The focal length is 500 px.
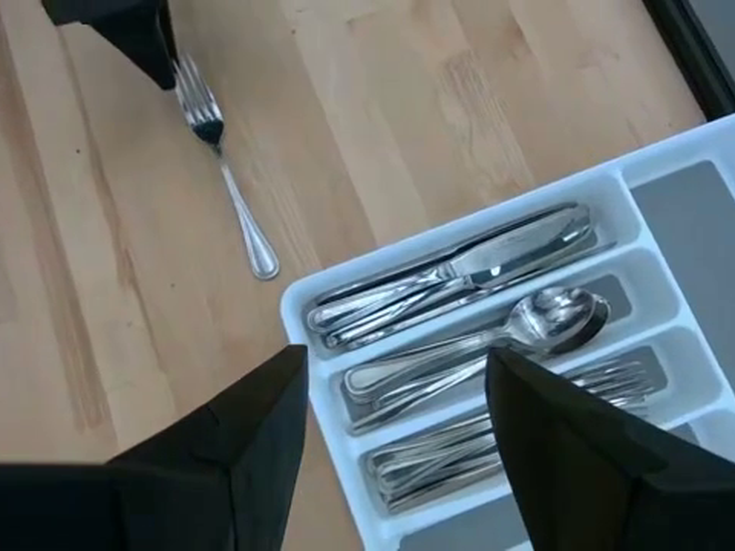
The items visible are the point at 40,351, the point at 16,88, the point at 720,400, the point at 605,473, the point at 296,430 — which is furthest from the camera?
the point at 16,88

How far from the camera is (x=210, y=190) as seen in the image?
0.397 meters

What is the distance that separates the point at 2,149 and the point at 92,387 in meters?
0.216

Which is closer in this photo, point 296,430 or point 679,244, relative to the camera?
point 296,430

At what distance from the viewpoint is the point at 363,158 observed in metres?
0.407

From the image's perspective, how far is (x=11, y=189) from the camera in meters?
0.392

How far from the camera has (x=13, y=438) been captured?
0.357 metres

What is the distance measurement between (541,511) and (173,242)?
1.189 feet

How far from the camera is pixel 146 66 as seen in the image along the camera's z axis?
1.163ft

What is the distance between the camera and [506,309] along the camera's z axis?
35.6 centimetres

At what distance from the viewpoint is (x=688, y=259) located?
394 millimetres

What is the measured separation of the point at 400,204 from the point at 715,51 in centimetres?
29.2

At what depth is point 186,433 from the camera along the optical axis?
6.4 cm

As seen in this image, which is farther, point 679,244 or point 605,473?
point 679,244

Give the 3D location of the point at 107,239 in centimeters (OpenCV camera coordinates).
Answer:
(-20.8, -2.9, 38.7)

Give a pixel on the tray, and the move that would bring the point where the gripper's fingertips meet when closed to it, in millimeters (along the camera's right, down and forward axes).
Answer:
(718, 169), offset (278, -105, 298)

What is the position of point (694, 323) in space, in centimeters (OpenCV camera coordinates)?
(22.3, 3.3, 34.3)

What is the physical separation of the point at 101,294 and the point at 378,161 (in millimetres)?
244
